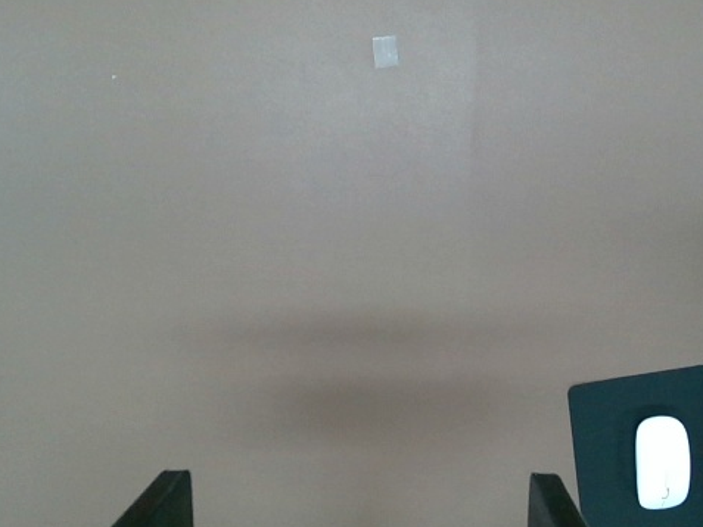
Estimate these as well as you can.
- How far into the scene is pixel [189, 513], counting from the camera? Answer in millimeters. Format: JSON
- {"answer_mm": 158}
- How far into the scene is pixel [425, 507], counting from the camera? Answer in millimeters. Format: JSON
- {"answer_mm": 649}
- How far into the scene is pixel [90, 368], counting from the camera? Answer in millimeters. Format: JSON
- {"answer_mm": 655}
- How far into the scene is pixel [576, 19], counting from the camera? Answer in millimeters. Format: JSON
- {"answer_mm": 560}
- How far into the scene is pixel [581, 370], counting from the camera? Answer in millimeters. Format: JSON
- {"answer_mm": 612}
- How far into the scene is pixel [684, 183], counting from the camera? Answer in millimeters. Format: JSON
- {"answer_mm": 575}
